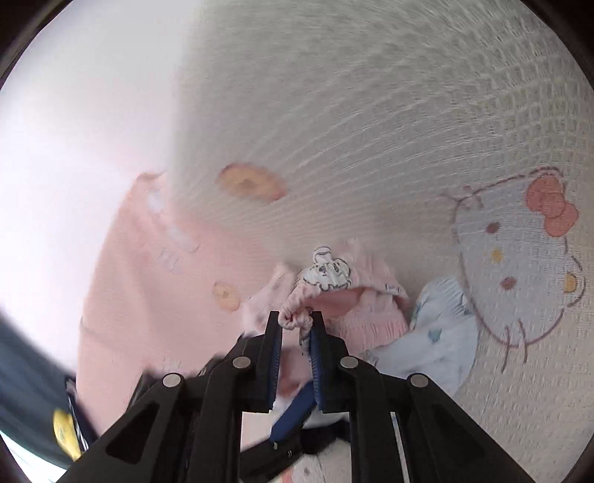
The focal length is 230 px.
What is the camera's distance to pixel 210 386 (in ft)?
0.21

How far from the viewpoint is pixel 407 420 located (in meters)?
0.06

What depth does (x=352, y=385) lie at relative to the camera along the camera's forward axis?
0.07 m

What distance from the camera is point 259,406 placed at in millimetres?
65

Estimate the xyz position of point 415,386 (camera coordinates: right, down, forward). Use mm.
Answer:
(42, 47, 63)

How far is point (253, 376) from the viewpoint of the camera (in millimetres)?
76

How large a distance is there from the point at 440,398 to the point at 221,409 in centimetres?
7.1

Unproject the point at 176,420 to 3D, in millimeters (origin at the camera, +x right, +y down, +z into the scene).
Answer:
(-38, 52, 50)

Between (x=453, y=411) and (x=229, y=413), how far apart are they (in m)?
0.07

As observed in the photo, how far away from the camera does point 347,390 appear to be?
70 mm

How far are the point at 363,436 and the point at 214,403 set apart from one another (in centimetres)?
4.5

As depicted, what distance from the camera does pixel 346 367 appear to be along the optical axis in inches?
2.93

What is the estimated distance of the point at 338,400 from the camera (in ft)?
0.22

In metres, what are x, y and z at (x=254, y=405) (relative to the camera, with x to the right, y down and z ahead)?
(-0.015, 0.052, 0.065)

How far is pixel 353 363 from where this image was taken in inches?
3.02
